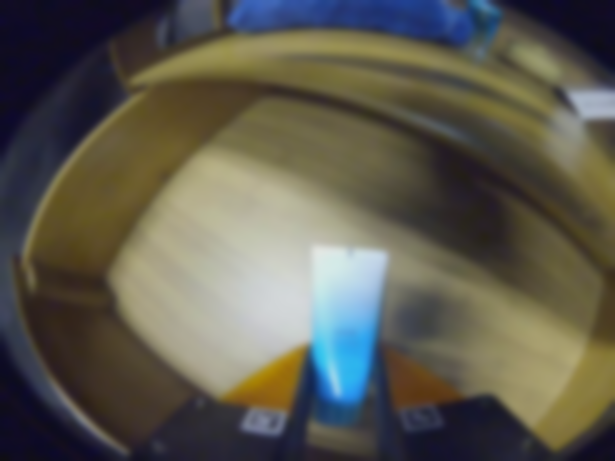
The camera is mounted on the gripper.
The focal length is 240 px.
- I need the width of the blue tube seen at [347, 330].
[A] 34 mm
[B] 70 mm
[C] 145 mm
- [A] 34 mm
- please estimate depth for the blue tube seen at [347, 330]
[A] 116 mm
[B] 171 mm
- [A] 116 mm
